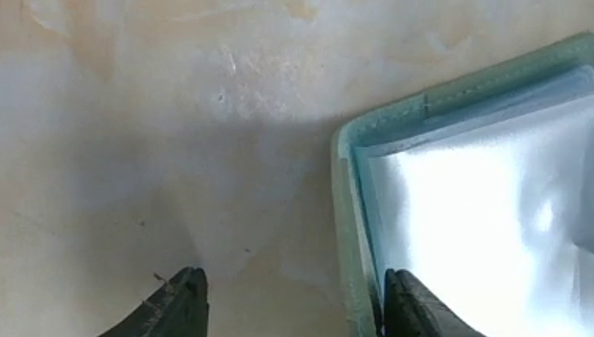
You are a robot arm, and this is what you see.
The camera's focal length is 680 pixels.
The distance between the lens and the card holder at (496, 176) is 16.9 cm.
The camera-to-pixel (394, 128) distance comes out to 16.3 cm.
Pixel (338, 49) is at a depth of 15.3 cm.
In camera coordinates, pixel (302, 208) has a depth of 15.9 cm.
